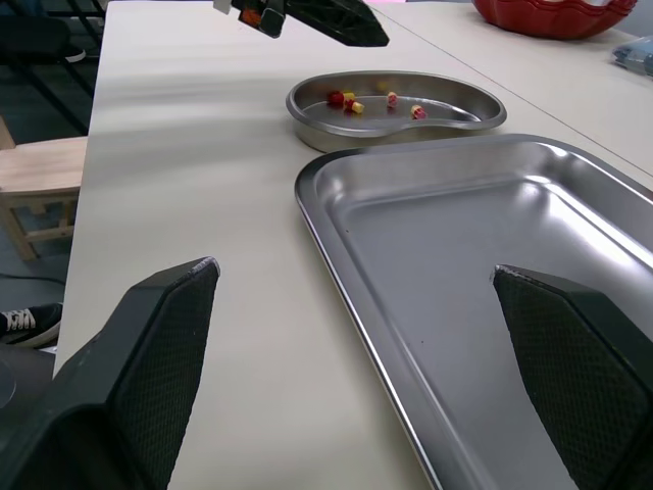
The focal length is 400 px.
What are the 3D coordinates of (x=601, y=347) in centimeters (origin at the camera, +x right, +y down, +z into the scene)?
(4.5, 1.6, 6.3)

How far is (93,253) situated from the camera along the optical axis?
0.661ft

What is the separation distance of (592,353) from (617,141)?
36.3 centimetres

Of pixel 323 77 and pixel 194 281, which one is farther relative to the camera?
pixel 323 77

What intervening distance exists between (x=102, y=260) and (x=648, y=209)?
30.6cm

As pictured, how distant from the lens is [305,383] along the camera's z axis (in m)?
0.15

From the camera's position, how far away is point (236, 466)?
0.425 feet

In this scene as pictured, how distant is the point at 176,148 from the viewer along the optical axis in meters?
0.28

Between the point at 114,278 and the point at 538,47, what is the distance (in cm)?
61.2

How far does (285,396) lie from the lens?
149mm

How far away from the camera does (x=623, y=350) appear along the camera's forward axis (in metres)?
0.06

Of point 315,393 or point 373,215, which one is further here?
point 373,215

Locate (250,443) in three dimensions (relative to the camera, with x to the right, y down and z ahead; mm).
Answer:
(-26, 67, 135)

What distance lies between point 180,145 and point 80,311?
149mm

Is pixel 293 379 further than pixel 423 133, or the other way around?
pixel 423 133

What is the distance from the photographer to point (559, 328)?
74 mm

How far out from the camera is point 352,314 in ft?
0.50

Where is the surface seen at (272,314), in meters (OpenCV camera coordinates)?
(-0.023, 0.030, 0.177)

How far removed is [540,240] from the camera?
0.23 meters

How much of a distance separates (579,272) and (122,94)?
0.37 m

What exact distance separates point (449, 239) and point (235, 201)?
127 mm

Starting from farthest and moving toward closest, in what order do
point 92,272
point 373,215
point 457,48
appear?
1. point 457,48
2. point 373,215
3. point 92,272

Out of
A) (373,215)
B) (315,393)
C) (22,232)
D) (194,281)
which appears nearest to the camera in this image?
(194,281)
